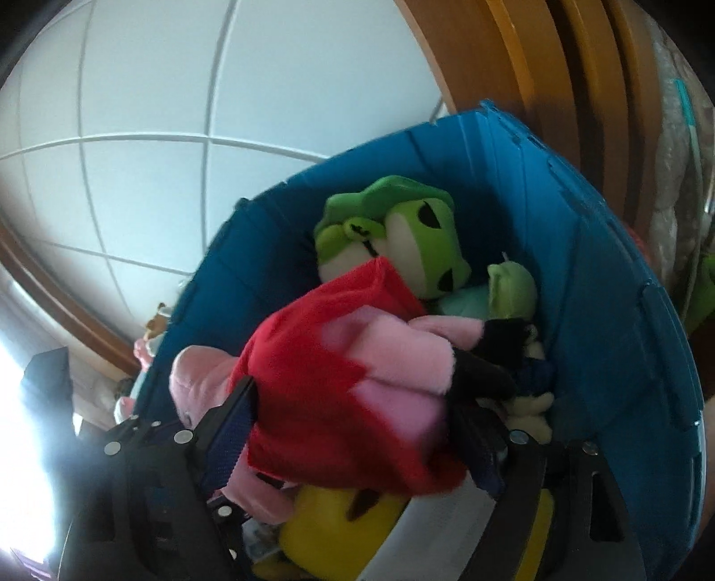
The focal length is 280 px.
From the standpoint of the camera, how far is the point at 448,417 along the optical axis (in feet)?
0.310

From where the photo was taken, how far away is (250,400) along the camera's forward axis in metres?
0.096

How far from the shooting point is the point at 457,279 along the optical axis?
1.083ft

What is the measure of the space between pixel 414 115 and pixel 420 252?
0.988ft

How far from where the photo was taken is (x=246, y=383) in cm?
9.7

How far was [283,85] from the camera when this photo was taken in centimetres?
36.1

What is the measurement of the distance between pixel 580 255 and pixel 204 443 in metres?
0.206

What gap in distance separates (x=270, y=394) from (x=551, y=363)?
0.780 feet

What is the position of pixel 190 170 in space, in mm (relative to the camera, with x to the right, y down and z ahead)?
(-354, -295, 477)

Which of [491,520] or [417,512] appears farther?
[417,512]

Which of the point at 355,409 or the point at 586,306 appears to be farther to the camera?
the point at 586,306

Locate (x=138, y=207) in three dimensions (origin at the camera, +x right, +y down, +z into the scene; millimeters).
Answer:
(-559, -254, 528)

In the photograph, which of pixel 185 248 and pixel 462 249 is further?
pixel 185 248

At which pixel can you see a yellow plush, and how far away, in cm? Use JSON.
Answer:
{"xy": [339, 527], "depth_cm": 13.1}

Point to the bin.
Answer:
(626, 357)

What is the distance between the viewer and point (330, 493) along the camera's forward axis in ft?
0.484

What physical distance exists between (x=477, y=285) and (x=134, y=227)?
2.726 ft

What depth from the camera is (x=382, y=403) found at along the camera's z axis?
0.088 metres

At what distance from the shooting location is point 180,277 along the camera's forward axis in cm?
72.7
